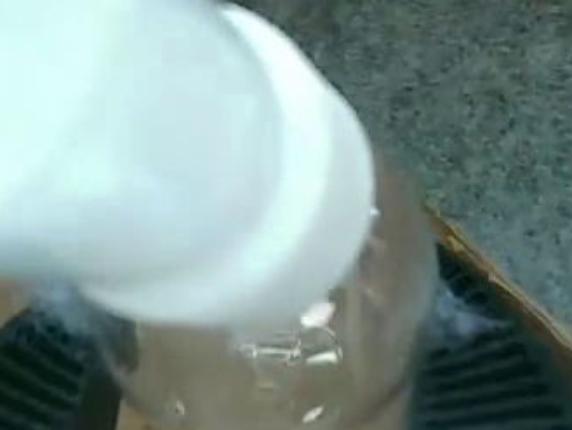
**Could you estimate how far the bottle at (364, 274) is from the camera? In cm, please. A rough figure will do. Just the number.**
10

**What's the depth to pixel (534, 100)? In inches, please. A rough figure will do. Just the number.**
8

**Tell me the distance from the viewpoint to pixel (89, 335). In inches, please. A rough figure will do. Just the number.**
4

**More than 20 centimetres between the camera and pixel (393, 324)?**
no

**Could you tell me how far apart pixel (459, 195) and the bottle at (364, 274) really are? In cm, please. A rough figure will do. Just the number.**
11

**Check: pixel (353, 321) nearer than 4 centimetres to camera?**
no

